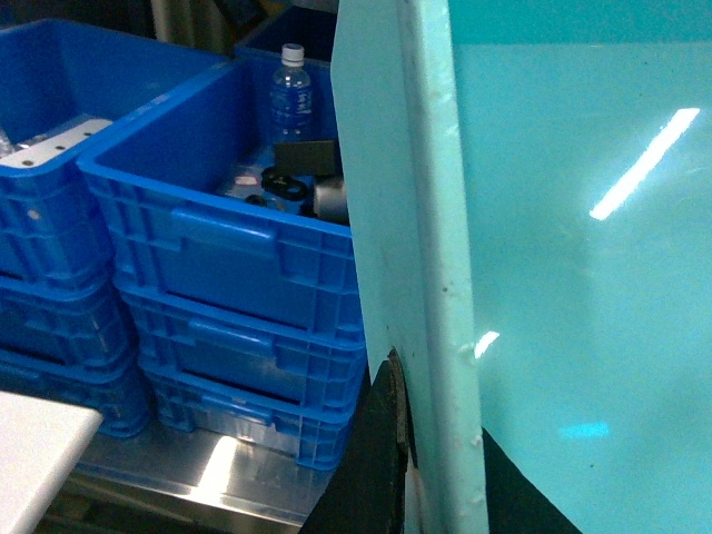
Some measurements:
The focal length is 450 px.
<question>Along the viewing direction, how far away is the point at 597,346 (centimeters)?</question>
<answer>about 16.1cm</answer>
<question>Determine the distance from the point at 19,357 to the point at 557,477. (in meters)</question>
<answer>about 0.689m</answer>
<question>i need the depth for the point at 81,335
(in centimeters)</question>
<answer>about 53.9cm</answer>
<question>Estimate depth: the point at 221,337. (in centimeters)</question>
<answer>about 52.2cm</answer>
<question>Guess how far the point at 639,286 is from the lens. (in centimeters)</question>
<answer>about 16.4cm</answer>
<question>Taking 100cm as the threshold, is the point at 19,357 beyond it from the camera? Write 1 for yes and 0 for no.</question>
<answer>0</answer>
